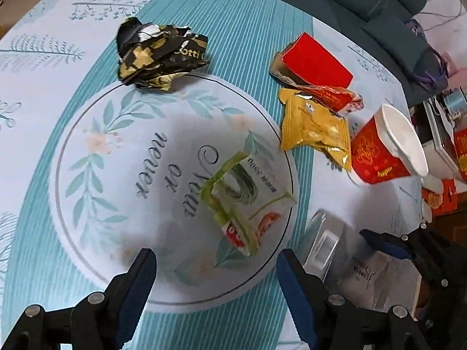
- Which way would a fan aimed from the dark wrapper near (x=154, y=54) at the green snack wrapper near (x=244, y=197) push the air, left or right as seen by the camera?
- right
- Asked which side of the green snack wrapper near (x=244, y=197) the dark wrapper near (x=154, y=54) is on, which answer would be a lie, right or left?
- right
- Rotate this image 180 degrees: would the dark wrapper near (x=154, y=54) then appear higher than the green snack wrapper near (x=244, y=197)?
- no
